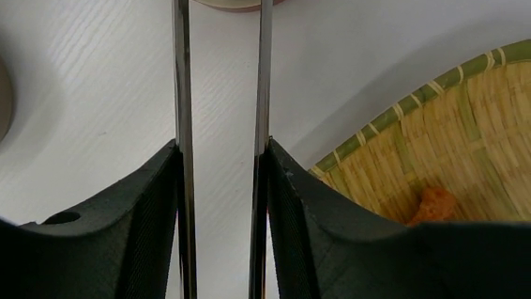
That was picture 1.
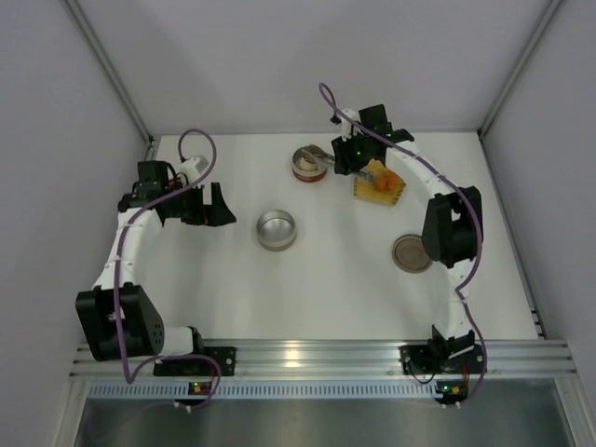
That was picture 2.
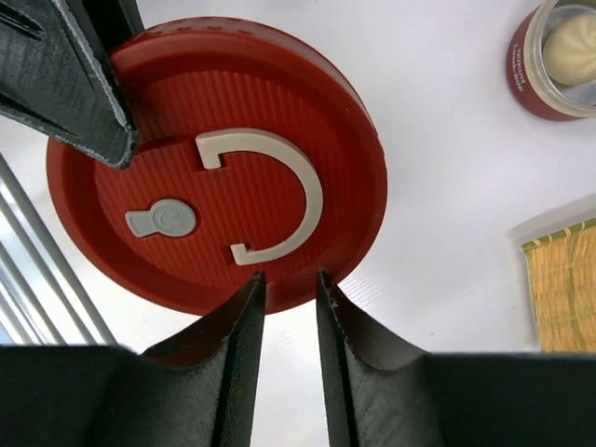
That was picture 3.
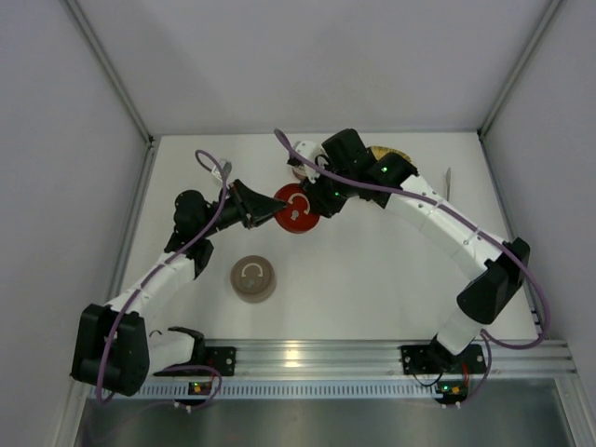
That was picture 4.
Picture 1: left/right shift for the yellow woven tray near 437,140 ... 0.135 metres right
